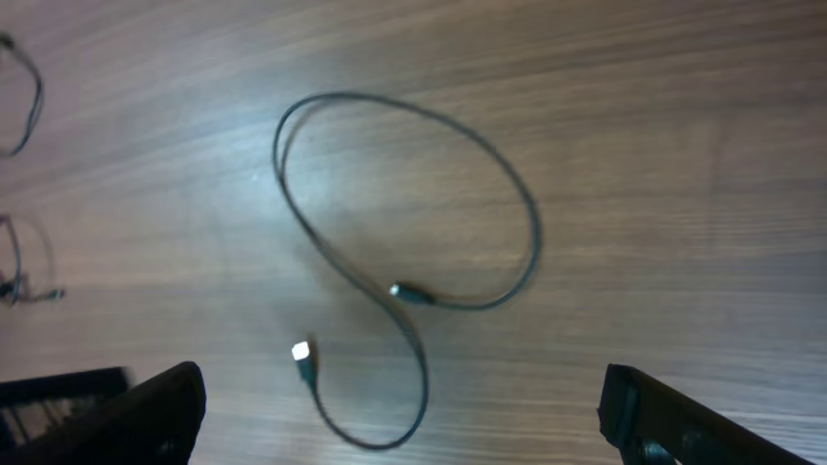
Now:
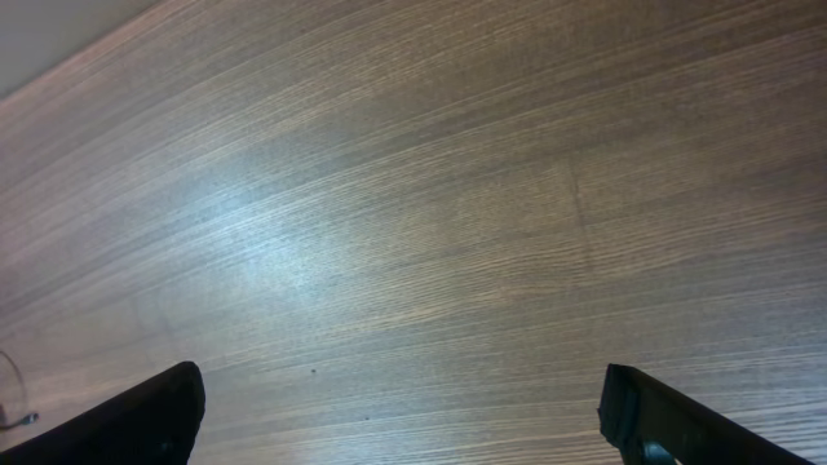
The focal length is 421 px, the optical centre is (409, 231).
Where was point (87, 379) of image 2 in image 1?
[121, 265]
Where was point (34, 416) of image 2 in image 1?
[60, 293]
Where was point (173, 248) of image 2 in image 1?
[238, 142]
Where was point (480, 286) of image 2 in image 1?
[580, 240]
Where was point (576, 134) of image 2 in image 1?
[736, 92]
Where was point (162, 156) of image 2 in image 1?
[241, 38]
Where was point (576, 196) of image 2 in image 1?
[717, 162]
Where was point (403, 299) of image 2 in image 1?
[490, 239]
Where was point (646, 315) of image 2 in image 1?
[761, 303]
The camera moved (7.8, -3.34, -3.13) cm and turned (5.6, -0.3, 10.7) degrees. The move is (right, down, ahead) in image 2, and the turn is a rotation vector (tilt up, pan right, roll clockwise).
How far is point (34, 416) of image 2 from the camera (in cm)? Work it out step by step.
Match in image 1: (60, 293)
Lens distortion: small
Without the rotation = (60, 293) rotated by (-5.6, 0.3, -10.7) degrees = (76, 401)
Parallax in x = 76 - 34 = 42 px
Pixels from centre = 76 - 409 = -333 px
Depth = (focal length * move right - pixels from centre * move ahead) / parallax = (421 * 7.8 - (-333) * (-3.13)) / 42 = (3283.8 - 1042.29) / 42 = 2241.51 / 42 = 53.4 cm
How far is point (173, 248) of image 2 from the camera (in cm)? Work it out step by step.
Match in image 1: (238, 142)
Lens distortion: small
Without the rotation = (238, 142) rotated by (-5.6, 0.3, -10.7) degrees = (233, 217)
Parallax in x = 233 - 173 = 60 px
Pixels from centre = 233 - 409 = -176 px
Depth = (focal length * move right - pixels from centre * move ahead) / parallax = (421 * 7.8 - (-176) * (-3.13)) / 60 = (3283.8 - 550.88) / 60 = 2732.92 / 60 = 45.5 cm
